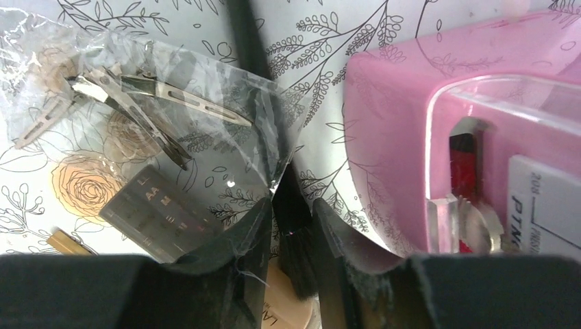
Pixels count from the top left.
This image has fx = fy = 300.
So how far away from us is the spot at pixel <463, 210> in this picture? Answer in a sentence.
Judging by eye, the spot at pixel <463, 210> is 7.8 centimeters from the camera.
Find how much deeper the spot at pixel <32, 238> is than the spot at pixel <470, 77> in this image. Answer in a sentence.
Relative to the spot at pixel <470, 77>, the spot at pixel <32, 238> is further back by 8.9 centimeters.
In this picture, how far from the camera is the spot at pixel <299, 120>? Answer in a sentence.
The range from the camera to the spot at pixel <299, 120> is 13.6 centimeters.
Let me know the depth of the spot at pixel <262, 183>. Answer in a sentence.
The camera sees the spot at pixel <262, 183> at a depth of 14.7 centimeters.
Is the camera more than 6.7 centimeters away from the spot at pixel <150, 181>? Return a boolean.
True
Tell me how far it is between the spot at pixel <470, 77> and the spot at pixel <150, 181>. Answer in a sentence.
The straight-line distance between the spot at pixel <470, 77> and the spot at pixel <150, 181> is 11.4 centimeters.
